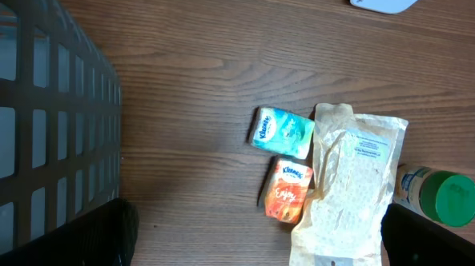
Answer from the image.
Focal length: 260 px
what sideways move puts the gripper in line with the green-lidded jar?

right 218 millimeters

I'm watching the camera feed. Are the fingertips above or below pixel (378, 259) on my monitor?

above

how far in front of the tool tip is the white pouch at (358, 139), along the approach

224 millimeters

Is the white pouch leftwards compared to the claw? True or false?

false

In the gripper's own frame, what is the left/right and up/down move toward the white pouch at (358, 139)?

right 132 millimeters, down 96 millimeters

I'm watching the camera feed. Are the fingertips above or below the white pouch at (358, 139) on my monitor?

below

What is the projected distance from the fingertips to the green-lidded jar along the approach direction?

173 millimeters

